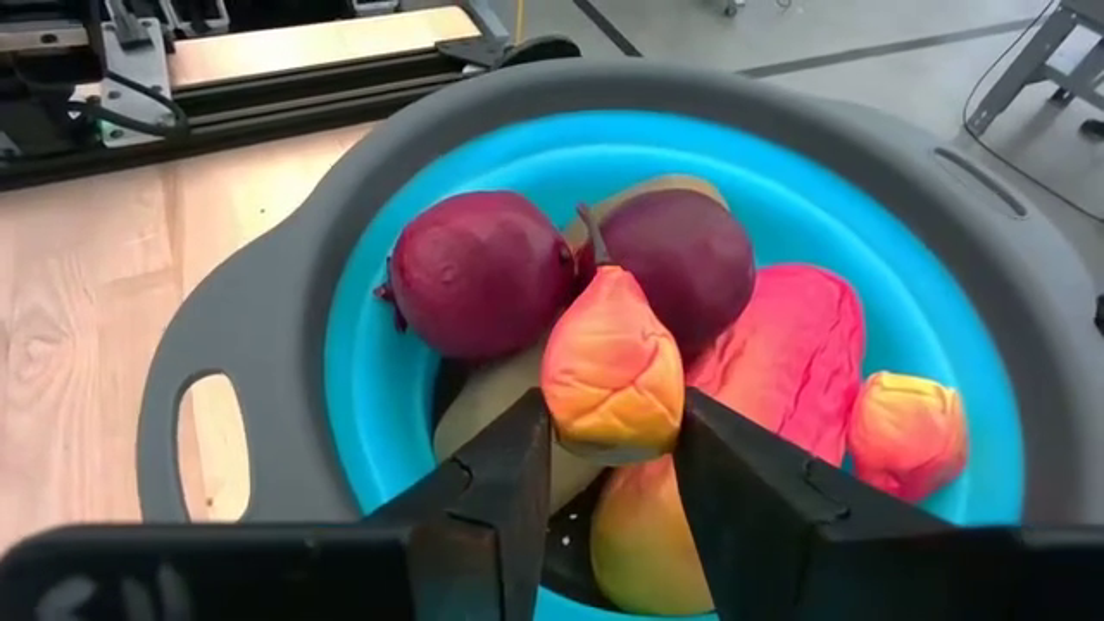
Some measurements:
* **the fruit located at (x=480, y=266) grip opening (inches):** 1.7
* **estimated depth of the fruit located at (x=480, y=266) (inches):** 5.4
